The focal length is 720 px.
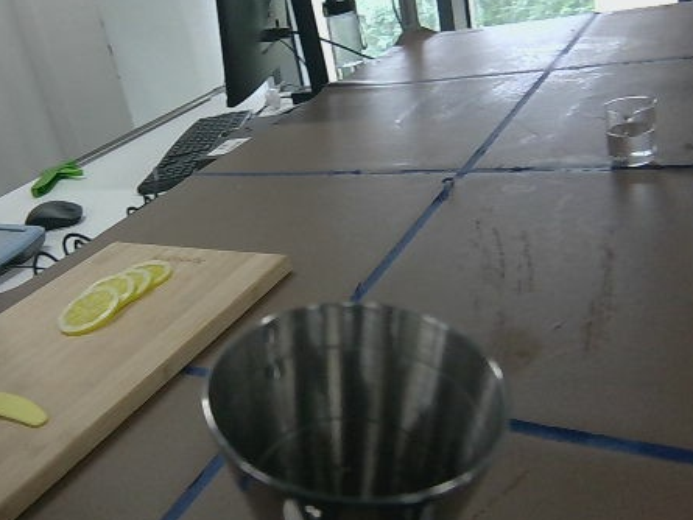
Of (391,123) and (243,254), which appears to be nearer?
(243,254)

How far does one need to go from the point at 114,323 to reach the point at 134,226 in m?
0.287

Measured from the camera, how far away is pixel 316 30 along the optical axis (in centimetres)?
141.4

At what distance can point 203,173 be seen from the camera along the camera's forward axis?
101.9 cm

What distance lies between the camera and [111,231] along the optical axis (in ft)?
2.876

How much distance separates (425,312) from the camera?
563 mm

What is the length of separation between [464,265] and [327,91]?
2.533ft

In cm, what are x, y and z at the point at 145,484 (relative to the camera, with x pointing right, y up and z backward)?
(-12.5, -14.0, -44.9)

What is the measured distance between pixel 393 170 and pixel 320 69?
0.647m

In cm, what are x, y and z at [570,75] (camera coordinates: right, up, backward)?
(32.3, 26.7, -106.1)

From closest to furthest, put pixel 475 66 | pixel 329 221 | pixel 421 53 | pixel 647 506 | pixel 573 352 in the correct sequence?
pixel 647 506, pixel 573 352, pixel 329 221, pixel 475 66, pixel 421 53

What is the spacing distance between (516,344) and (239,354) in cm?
29.6

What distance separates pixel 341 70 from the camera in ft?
4.911

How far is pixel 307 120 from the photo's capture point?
1.147 meters

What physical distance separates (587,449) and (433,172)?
1.540ft

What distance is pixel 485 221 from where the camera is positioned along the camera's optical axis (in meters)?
0.685

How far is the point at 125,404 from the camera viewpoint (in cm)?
50.9

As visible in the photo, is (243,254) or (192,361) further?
(243,254)

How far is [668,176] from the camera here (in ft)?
2.260

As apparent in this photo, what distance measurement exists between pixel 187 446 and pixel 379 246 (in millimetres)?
282

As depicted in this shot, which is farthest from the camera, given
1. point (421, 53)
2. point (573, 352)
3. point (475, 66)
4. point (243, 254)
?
point (421, 53)

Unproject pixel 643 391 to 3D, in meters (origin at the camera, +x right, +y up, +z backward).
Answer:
(0.172, -0.076, -0.440)
